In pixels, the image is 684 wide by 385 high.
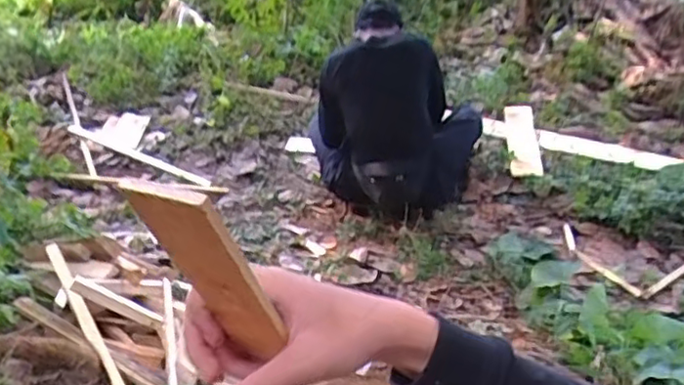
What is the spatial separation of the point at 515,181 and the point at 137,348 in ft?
5.96

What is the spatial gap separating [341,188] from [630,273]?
3.395 feet

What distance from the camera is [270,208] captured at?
260.8cm

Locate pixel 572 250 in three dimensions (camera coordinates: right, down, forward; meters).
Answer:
(0.810, 0.205, 2.283)

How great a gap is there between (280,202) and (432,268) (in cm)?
80.2

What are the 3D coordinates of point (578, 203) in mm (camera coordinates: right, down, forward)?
(912, 43, 2495)

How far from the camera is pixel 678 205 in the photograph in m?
2.33

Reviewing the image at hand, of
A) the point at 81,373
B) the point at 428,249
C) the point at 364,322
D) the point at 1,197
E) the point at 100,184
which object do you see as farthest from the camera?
the point at 100,184

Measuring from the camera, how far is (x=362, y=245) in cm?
234.0

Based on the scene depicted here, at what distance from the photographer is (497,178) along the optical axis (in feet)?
9.01

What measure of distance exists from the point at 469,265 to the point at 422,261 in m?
0.16

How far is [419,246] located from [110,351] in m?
1.17

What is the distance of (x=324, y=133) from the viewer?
2.60m

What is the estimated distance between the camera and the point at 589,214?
7.885ft

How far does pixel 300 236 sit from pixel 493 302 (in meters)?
0.77

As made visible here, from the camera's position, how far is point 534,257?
2206 millimetres

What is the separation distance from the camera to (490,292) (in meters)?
2.00

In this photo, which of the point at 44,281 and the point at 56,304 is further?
the point at 44,281

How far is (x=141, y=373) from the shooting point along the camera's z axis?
1.33 meters

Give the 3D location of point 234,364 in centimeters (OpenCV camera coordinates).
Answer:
(-7.0, 11.1, 41.9)

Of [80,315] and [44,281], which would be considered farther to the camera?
[44,281]

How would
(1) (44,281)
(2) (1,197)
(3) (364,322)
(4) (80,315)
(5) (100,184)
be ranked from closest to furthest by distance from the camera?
(3) (364,322)
(4) (80,315)
(1) (44,281)
(2) (1,197)
(5) (100,184)
